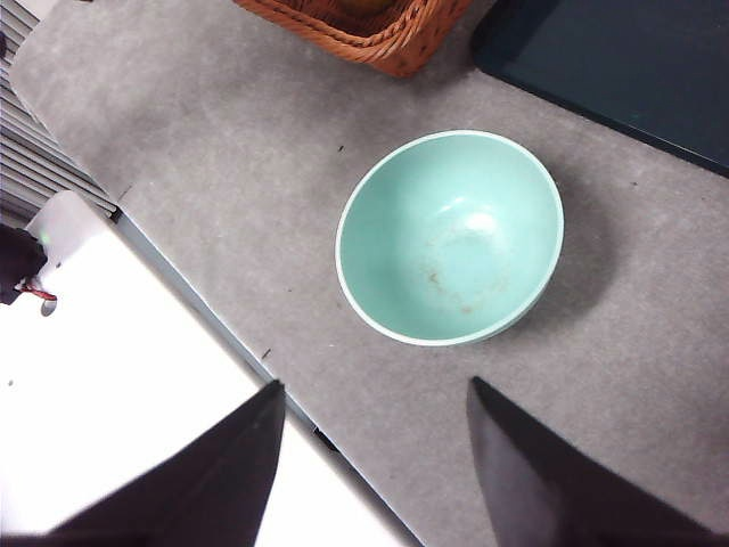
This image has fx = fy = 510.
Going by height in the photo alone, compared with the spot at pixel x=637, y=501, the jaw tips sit higher.
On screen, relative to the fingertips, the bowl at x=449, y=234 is higher.
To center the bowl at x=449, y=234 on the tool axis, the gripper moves 0.047 m right and 0.022 m down.
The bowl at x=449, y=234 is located 0.209 m from the end effector's fingertips.
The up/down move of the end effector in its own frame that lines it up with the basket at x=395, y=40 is 0.090 m up.
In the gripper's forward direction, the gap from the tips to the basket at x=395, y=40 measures 0.240 m.
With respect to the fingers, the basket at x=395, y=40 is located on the right.
